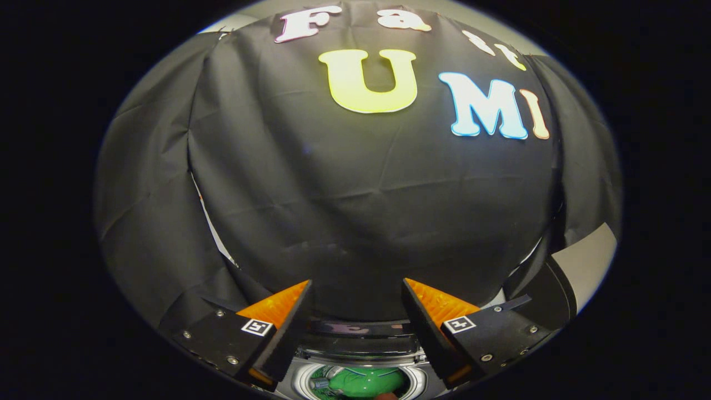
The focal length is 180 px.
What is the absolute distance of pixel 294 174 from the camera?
0.503 m

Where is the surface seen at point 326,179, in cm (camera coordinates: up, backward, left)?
(9.4, -52.6, 10.2)

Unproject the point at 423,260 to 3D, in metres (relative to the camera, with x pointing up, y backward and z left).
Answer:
(-0.246, -0.672, -0.252)

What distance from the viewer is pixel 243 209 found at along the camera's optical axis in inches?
19.14

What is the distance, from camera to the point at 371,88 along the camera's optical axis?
44.7 cm

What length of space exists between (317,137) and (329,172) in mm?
124

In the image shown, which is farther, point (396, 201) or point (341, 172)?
point (396, 201)

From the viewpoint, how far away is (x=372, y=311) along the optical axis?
2.515ft

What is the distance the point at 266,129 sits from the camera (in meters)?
0.434

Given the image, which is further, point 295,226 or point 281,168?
point 295,226

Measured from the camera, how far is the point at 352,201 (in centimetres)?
56.1

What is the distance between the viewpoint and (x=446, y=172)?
0.554 meters

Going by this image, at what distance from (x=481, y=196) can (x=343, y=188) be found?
0.507 metres

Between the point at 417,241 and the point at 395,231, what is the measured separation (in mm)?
106

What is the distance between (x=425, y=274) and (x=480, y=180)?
0.491 m

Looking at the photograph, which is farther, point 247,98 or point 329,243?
point 329,243

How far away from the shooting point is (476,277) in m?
0.727
